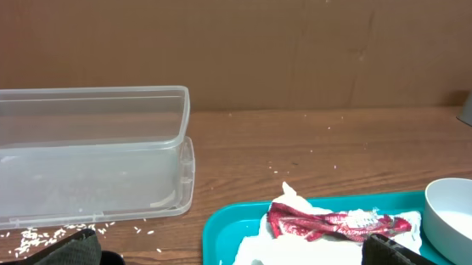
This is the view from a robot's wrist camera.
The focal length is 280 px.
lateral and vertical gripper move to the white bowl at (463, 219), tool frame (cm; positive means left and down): (-27.5, 14.9)
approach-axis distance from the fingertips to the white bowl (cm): 18.4
